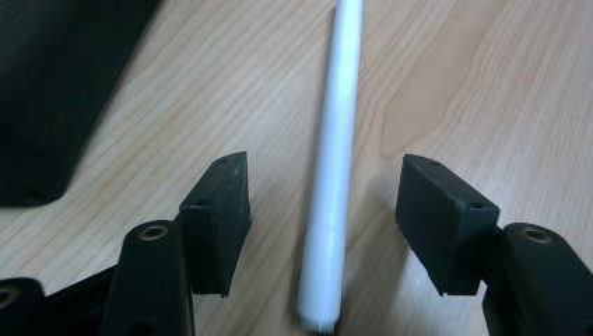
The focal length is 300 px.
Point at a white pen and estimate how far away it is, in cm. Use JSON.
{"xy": [319, 293], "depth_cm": 9.0}
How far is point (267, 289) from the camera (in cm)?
9.7
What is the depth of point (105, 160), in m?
0.12
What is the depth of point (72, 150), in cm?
10.7
